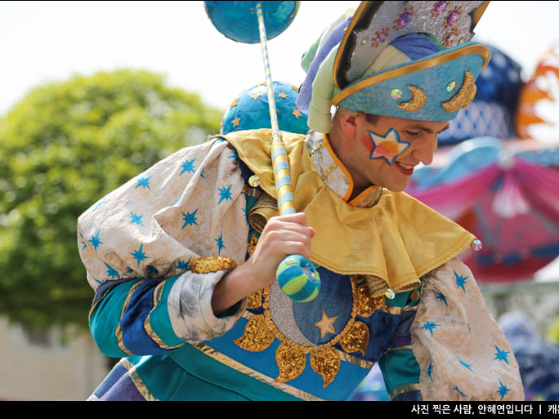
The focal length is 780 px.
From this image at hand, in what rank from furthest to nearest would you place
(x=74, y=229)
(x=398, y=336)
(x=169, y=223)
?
(x=74, y=229), (x=398, y=336), (x=169, y=223)

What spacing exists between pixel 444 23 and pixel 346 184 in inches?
21.2

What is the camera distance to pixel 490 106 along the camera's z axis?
10107 mm

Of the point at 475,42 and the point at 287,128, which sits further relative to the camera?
the point at 287,128

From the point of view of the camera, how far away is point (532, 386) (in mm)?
6364

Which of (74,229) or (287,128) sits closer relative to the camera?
(287,128)

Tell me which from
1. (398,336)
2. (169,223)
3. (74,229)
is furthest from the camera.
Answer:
(74,229)

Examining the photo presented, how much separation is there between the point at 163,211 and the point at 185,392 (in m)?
0.53

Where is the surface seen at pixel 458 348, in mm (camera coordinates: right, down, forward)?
(531, 413, 2311)

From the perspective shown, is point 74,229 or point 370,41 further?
point 74,229

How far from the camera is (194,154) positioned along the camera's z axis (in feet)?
7.31

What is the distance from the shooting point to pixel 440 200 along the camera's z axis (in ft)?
29.8

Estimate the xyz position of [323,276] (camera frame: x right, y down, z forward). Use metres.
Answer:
(0.13, 0.20, 2.27)

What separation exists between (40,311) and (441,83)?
8.92 meters

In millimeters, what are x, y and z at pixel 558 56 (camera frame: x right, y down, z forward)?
(2941, -1610, 8184)

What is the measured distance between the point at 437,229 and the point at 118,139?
8234 millimetres

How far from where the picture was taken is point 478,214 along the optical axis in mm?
9618

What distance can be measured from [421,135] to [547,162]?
7.52 metres

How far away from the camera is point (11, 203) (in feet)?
33.4

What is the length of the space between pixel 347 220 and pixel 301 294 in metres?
0.68

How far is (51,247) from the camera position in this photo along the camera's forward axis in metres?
9.50

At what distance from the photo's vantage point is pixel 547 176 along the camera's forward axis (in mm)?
9119

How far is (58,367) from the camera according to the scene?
39.7 feet
